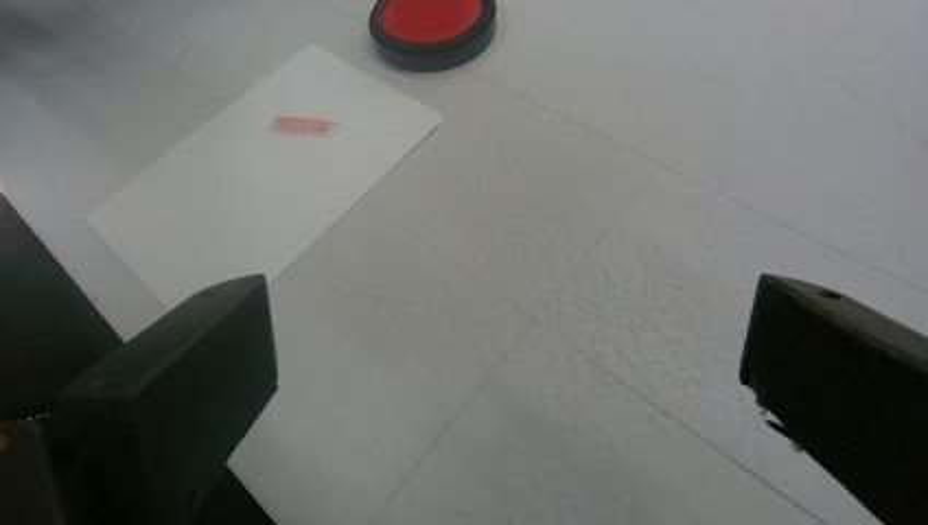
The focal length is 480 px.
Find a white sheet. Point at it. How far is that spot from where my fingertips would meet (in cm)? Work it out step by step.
Where the fingertips would meet: pixel (500, 289), depth ≈ 11.2 cm
White sheet: pixel (219, 213), depth ≈ 21.8 cm
Forward = object depth - fingertip depth = 21.8 - 11.2 = 10.6 cm
Right of the fingertips ≈ -12.1 cm
Down from the fingertips ≈ -2.9 cm
Distance = sqrt(forward^2 + right^2 + down^2) = sqrt(10.6^2 + (-12.1)^2 + (-2.9)^2) = 16.3 cm
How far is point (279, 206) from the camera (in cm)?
21.6
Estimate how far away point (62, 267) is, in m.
0.21
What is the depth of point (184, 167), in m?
0.23
